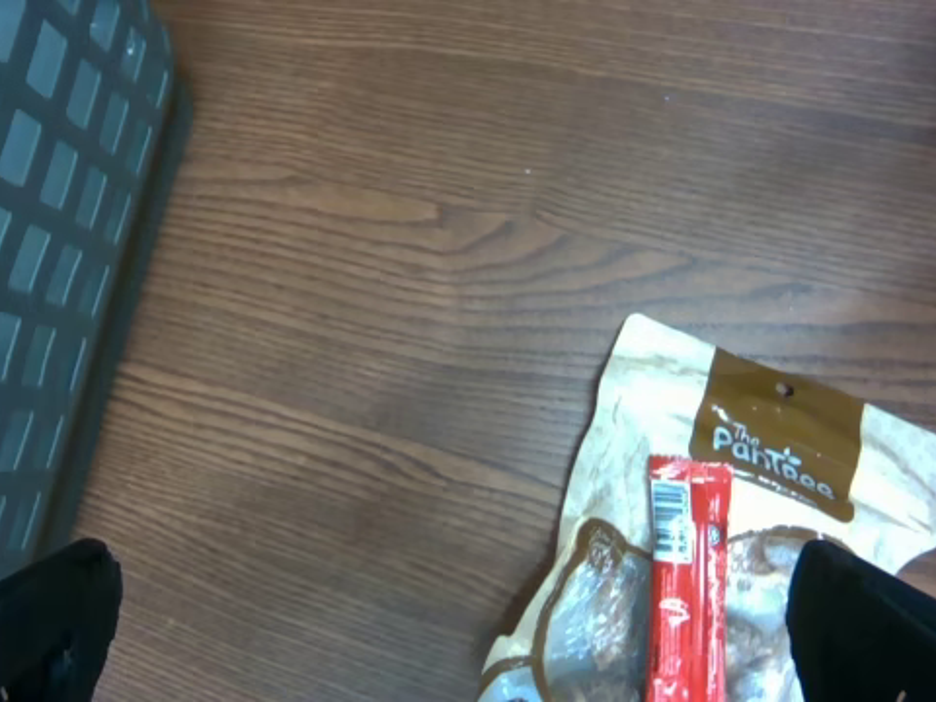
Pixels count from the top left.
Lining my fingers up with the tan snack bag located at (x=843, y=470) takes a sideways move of 17.1 centimeters right.
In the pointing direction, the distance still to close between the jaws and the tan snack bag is 15.1 centimeters.
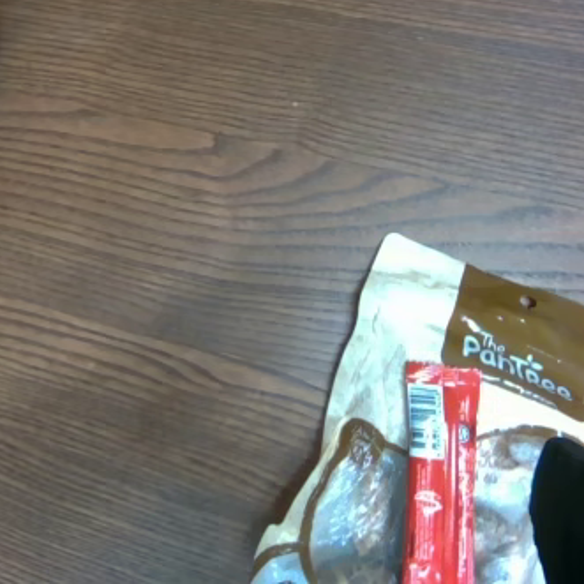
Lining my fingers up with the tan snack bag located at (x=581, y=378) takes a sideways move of 17.1 centimeters right.
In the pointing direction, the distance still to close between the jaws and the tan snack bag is 15.0 centimeters.
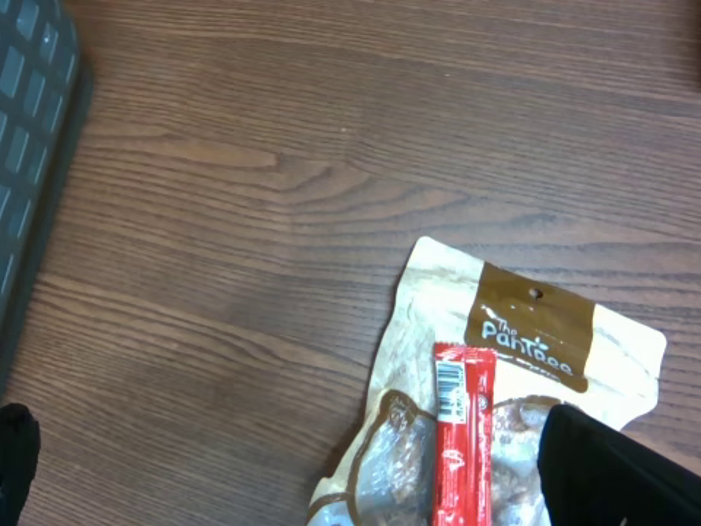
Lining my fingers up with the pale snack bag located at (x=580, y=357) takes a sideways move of 17.1 centimeters right.
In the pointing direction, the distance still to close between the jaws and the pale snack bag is 14.9 centimeters.
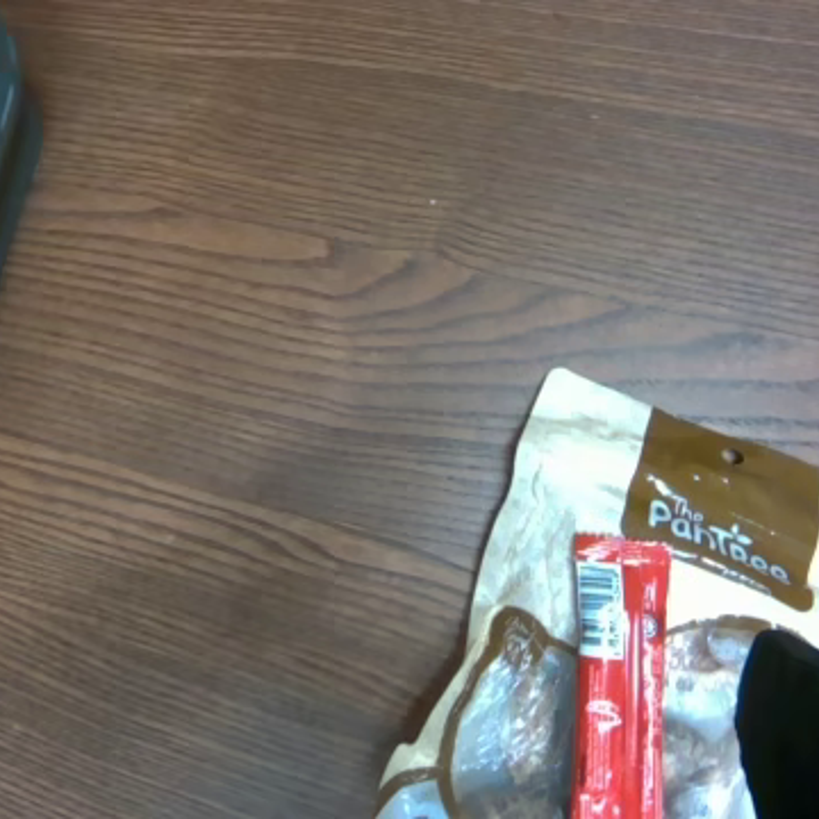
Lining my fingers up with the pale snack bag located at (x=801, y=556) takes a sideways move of 17.1 centimeters right.
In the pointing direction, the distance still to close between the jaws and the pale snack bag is 14.9 centimeters.
